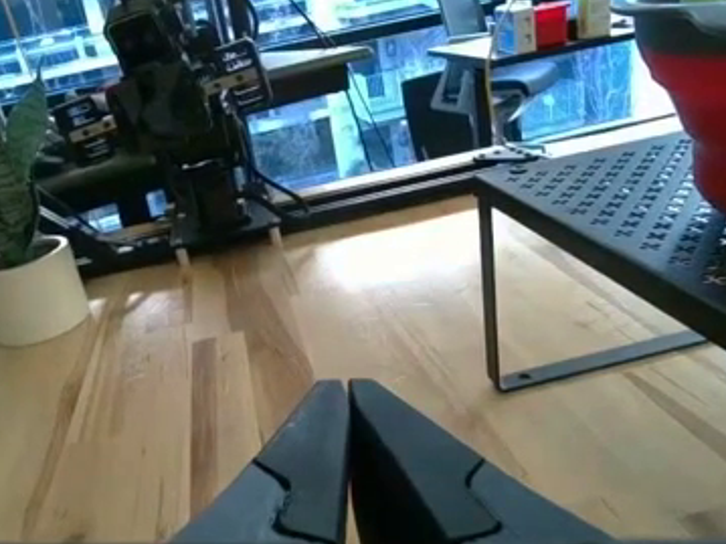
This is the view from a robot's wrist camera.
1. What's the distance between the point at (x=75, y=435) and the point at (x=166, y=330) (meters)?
0.153 meters or so.
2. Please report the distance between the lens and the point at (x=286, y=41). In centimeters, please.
Its depth is about 347.1 centimeters.
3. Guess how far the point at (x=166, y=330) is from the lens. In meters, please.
Its depth is about 0.565 meters.
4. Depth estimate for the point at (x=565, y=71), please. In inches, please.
145.9 inches from the camera.
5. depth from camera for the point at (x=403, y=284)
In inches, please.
23.0 inches or so.
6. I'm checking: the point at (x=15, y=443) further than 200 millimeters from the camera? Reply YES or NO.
YES.
